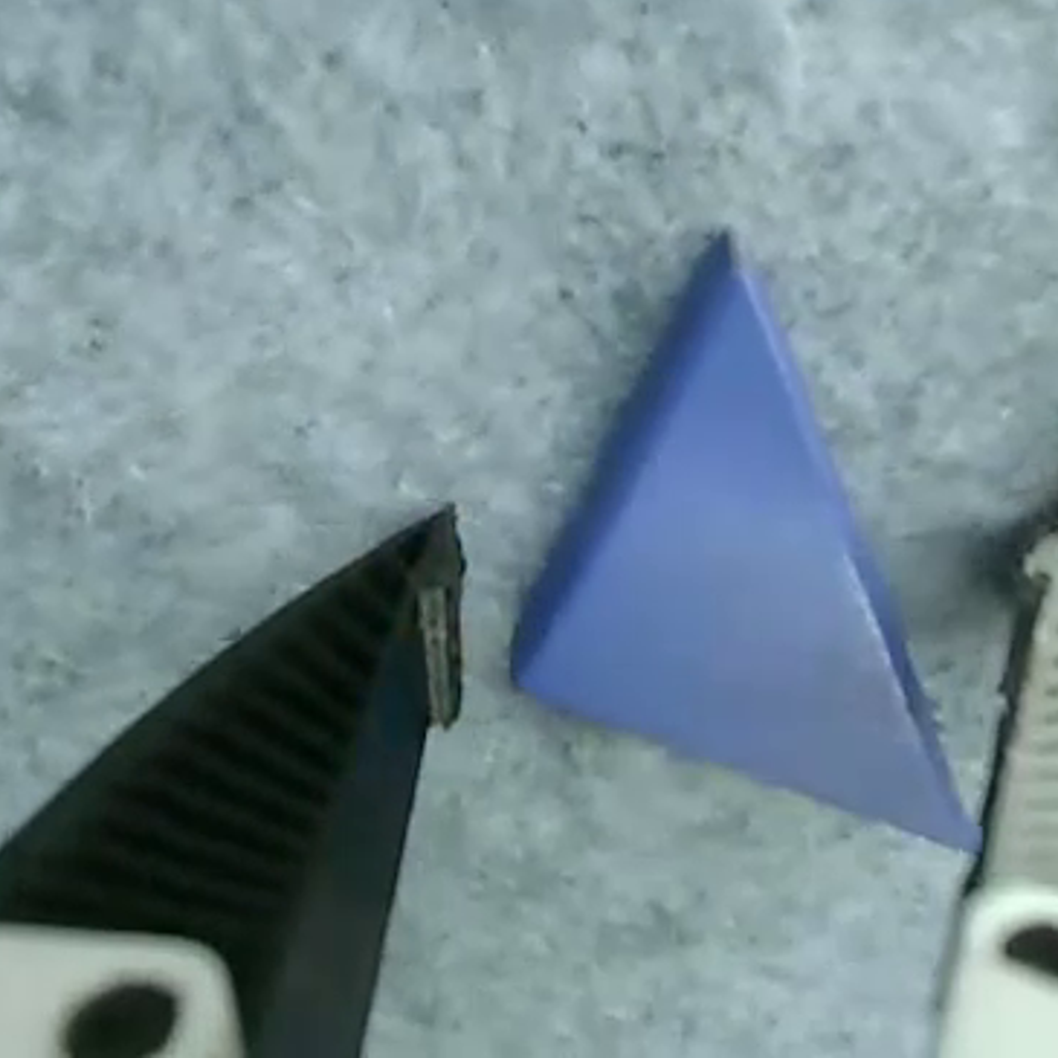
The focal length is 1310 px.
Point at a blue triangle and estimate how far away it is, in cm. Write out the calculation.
Pixel: (708, 615)
Edges: (514, 676), (858, 537)
Span in the image = √((858 - 514)² + (676 - 537)²) = 371 px
Actual span ≈ 3.4 cm
Distance = focal length × actual span / span in the image = 1310 × 3.4 / 371 = 12.0 cm
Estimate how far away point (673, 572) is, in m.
0.11
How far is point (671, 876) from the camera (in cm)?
14.0
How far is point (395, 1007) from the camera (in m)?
0.15
